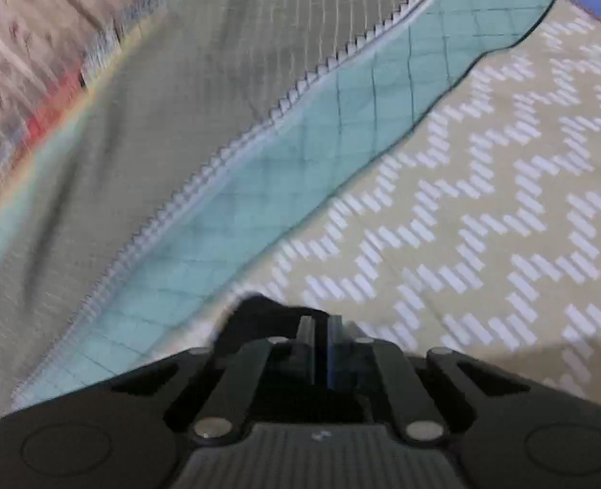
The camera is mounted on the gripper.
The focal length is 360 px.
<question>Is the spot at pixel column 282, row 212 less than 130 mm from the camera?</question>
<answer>no</answer>
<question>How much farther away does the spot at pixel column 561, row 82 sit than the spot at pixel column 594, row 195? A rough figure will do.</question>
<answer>approximately 33 mm</answer>
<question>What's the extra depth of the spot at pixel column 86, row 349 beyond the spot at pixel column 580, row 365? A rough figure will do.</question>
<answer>approximately 212 mm</answer>
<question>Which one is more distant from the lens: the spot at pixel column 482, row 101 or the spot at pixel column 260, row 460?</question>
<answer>the spot at pixel column 482, row 101</answer>
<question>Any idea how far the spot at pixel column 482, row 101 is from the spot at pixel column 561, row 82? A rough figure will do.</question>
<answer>approximately 56 mm</answer>
